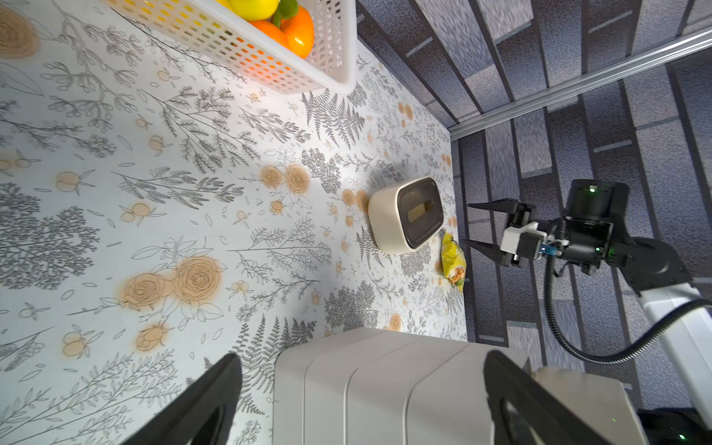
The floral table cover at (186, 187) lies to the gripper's left.
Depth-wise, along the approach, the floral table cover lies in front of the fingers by 7.0 in.
